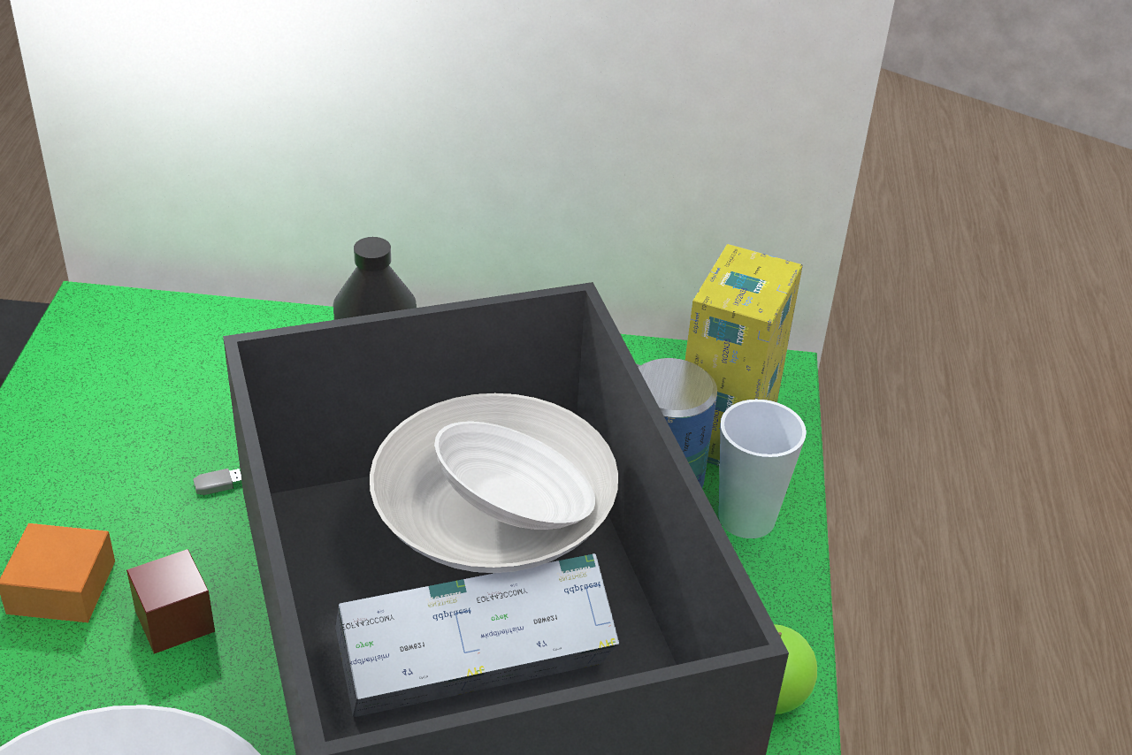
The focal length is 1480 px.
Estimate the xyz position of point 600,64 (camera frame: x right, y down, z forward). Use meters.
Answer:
(0.030, -0.274, 1.296)

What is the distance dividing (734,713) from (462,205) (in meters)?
0.622

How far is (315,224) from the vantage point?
143.4cm

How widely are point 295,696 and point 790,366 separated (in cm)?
65.8

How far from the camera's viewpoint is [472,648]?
104.9 centimetres

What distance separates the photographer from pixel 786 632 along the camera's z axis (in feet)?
3.572

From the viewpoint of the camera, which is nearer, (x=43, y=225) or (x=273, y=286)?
(x=273, y=286)

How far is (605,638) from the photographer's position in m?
1.069

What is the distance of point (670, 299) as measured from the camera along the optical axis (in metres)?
1.453

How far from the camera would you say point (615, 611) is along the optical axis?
116.9 cm

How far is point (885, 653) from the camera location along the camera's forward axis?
2.335 meters

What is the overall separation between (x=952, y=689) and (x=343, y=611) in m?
1.487

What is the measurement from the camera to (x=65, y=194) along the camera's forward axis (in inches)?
56.62

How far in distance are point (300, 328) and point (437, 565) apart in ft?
0.722

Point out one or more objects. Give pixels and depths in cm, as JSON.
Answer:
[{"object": "bowl", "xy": [452, 520], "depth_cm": 113.7}]

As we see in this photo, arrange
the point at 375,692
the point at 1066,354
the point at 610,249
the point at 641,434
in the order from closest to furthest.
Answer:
1. the point at 375,692
2. the point at 641,434
3. the point at 610,249
4. the point at 1066,354

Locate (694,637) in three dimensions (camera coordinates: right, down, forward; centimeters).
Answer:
(9.4, 18.9, 107.9)

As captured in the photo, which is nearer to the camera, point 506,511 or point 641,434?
point 506,511
